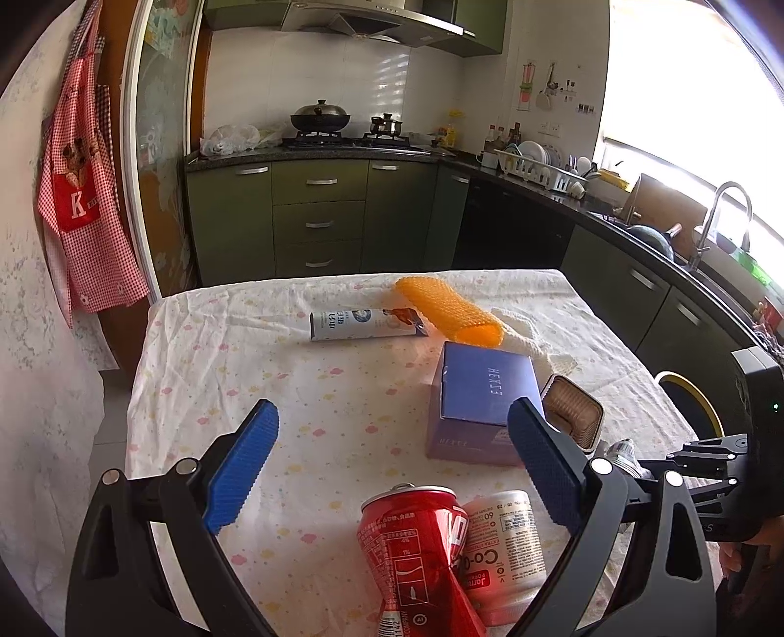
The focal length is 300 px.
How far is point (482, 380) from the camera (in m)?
0.203
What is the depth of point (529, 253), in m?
1.055
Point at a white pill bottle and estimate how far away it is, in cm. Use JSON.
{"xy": [505, 544], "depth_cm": 11.9}
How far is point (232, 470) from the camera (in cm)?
7.1
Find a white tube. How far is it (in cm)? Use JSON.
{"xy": [363, 326], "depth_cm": 29.0}
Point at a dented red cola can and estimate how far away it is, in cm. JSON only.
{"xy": [417, 539], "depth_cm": 10.5}
